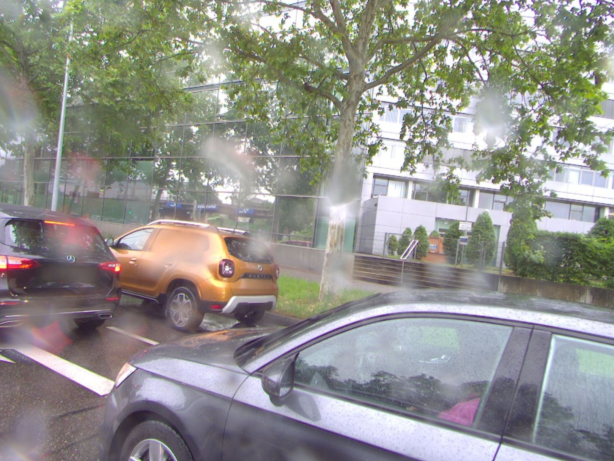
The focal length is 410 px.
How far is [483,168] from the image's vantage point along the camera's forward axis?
8.62 meters

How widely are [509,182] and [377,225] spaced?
2894 cm

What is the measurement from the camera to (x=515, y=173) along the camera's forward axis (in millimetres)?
9655

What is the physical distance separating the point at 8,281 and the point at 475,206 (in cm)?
4610

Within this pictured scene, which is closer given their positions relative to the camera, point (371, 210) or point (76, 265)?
point (76, 265)

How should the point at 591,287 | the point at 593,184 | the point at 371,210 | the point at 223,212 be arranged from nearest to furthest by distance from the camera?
1. the point at 591,287
2. the point at 223,212
3. the point at 371,210
4. the point at 593,184

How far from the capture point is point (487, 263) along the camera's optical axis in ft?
66.0

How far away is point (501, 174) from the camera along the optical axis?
338 inches

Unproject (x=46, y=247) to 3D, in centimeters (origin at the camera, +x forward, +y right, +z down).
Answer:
(509, -319, 20)

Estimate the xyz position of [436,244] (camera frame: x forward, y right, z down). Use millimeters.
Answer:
(32373, 10176, 1077)

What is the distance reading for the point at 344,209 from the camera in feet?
32.5

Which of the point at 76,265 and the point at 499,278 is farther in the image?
the point at 499,278

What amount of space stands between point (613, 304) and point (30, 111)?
22.5 m

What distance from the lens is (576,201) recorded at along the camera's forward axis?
45.6 metres

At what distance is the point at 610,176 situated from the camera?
28.0 ft

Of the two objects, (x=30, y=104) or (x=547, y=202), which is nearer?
(x=547, y=202)

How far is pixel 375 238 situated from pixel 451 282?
20.2m

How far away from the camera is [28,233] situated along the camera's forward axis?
4626 mm

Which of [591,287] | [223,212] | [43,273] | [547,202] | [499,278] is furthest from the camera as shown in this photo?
[223,212]

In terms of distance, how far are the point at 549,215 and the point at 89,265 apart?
29.2 feet

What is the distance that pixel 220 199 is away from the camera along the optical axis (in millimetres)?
24122

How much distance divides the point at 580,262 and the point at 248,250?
532 inches

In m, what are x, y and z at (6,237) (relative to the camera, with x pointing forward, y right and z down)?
(4.49, -3.25, 0.07)
